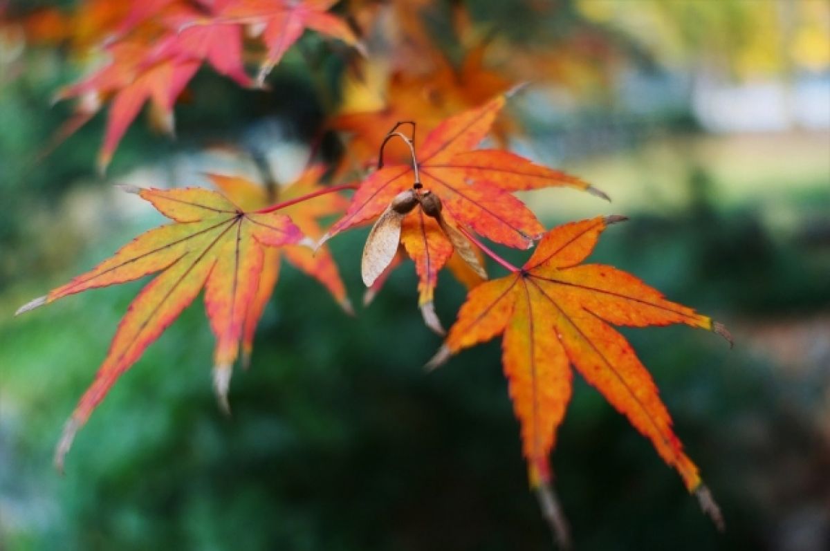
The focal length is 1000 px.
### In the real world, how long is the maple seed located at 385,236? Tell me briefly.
Estimated 1.5 cm.

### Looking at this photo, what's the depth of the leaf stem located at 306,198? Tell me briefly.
It's 16.2 cm away.

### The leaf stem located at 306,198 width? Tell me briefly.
I'd put it at 0.1 cm.

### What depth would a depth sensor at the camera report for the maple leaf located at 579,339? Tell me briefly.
Maybe 15.2 cm.

